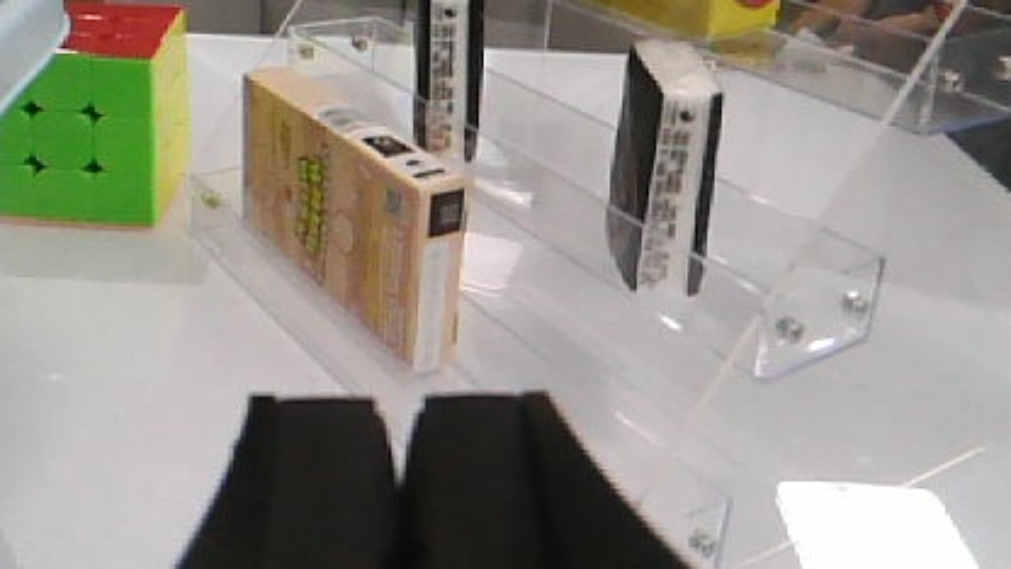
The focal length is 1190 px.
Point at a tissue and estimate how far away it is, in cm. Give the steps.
Position in the image: (669, 164)
Edge pixels: (650, 287), (677, 45)
Span in pixels = sqrt((677 - 650)**2 + (287 - 45)**2) = 244 px
Physical span ~ 8.2 cm
Distance = focal length * physical span / span in pixels = 1190 * 8.2 / 244 = 40.0 cm
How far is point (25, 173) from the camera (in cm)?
59.4
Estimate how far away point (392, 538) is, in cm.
9.3
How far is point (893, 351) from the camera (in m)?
0.536
